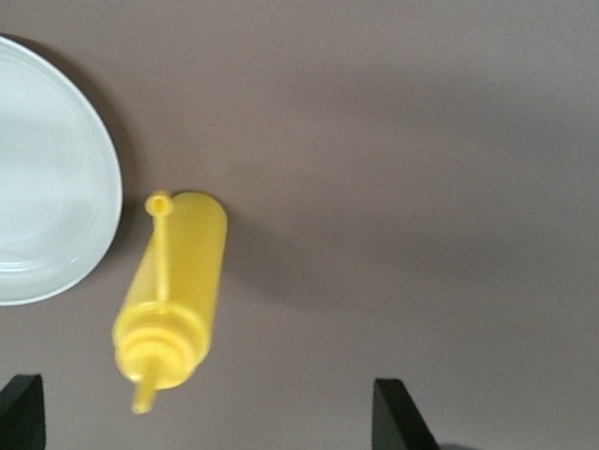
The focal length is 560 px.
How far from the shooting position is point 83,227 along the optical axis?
1.268ft

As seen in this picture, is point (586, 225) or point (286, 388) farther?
point (286, 388)

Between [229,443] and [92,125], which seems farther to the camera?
[229,443]

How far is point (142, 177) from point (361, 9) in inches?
7.25

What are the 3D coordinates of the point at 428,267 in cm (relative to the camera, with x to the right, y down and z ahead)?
(9.6, 3.2, 43.5)

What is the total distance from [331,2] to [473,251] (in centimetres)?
21.1

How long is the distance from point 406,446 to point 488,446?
458 mm

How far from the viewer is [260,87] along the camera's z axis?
36.3 centimetres

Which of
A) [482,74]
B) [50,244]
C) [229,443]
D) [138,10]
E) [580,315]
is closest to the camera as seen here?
[138,10]

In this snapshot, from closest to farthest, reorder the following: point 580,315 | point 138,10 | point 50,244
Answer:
point 138,10, point 50,244, point 580,315

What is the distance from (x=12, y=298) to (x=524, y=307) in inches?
15.33

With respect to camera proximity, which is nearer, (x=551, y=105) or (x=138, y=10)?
(x=138, y=10)

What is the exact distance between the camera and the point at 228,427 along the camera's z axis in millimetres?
501

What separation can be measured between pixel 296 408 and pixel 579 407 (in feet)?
0.799

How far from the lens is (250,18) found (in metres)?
0.341

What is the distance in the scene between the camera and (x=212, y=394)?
482mm

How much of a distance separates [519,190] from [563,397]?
20.6cm

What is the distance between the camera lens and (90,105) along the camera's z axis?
337 millimetres

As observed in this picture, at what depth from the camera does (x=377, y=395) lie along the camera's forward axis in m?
0.147

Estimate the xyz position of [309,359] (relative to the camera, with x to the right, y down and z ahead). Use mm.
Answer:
(7, 109, 469)

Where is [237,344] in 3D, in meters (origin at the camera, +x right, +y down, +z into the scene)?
(-0.051, 0.096, 0.458)

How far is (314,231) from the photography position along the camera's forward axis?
41.4 centimetres

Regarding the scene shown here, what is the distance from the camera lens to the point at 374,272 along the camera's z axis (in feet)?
1.423
